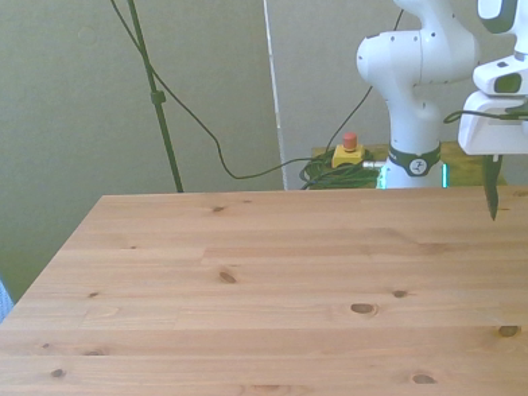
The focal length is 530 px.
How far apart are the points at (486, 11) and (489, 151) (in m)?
0.17
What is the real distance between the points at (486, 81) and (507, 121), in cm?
6.4
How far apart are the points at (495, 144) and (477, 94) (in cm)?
6.7
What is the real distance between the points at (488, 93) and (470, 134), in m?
0.06
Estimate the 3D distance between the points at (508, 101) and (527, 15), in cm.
9.6
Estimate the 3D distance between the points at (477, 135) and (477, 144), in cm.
1.2
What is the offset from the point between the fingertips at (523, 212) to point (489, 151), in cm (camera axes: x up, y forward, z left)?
7.6, -5.2, 6.1
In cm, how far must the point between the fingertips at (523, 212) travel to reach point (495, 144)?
12.0
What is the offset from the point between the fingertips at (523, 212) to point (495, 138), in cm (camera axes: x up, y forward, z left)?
9.1, -6.8, 5.9
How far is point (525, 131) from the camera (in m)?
0.67
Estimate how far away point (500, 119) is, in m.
0.66
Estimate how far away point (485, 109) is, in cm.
65.1
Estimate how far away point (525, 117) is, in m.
0.66
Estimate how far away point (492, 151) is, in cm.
68.6
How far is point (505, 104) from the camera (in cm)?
64.3
